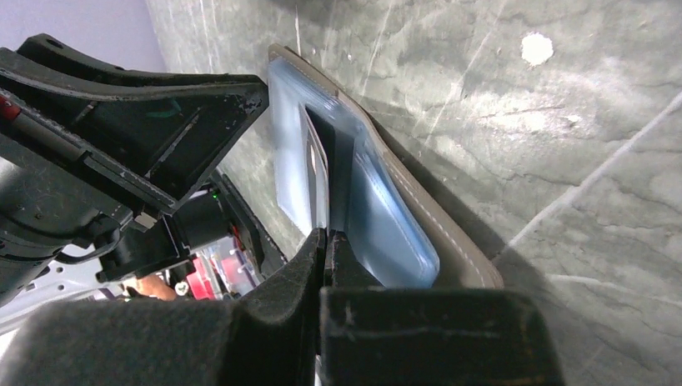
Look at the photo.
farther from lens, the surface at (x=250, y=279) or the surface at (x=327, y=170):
The surface at (x=250, y=279).
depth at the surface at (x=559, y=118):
3.1 inches.
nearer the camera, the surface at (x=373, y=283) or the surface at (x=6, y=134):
The surface at (x=373, y=283).
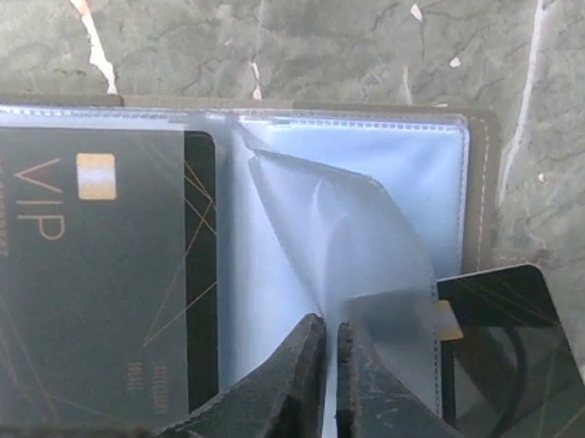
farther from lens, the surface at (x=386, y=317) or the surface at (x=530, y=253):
The surface at (x=530, y=253).
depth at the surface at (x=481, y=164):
7.0 inches.
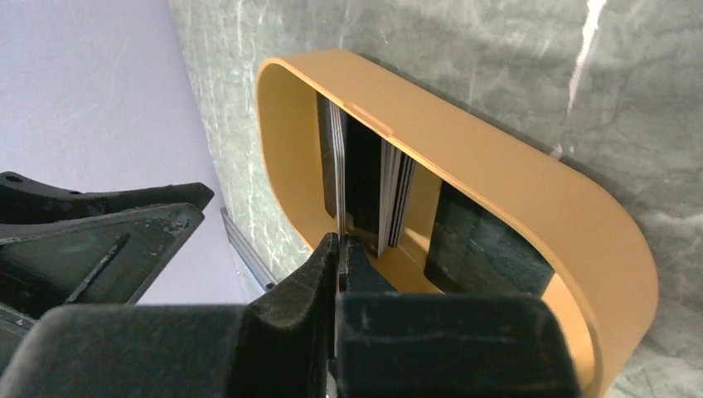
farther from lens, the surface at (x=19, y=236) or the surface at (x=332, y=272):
The surface at (x=19, y=236).
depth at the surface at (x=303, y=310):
2.9 inches.
